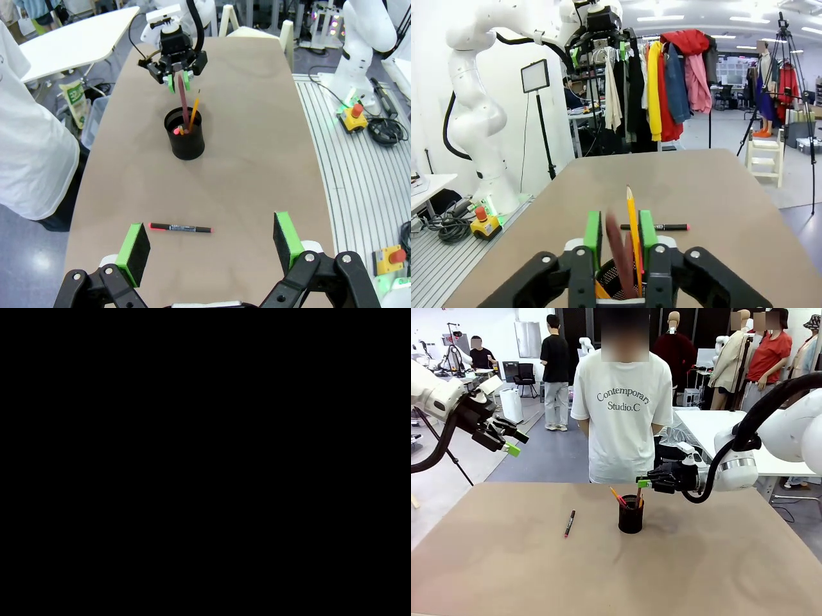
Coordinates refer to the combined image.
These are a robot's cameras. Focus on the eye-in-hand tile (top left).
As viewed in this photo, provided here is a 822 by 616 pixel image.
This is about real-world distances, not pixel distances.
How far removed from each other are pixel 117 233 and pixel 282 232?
1.477ft

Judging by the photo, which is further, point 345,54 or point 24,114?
point 345,54

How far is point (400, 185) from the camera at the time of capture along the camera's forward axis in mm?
607

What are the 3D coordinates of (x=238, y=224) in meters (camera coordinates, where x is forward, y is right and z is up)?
(0.471, 0.065, -0.135)

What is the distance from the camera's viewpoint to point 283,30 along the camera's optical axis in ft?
3.39

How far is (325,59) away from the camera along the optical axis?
7.403 feet

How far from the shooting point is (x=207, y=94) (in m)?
0.68

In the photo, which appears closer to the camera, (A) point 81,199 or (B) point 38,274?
(A) point 81,199

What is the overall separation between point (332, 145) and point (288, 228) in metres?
0.71

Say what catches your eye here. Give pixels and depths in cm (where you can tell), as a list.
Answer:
- black mesh pen holder (186, 139)
- orange-yellow pencil (194, 108): 48.3 cm

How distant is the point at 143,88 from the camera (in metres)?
0.71

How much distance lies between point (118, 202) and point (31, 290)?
1566 mm

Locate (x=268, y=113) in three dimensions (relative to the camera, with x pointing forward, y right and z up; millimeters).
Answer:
(624, 166, 127)

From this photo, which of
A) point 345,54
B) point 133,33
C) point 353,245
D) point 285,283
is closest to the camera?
point 285,283

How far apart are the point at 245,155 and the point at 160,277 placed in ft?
1.11

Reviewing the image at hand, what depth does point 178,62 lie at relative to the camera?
1.590ft

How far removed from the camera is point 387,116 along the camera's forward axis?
2.505 ft

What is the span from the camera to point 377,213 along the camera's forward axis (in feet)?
1.88
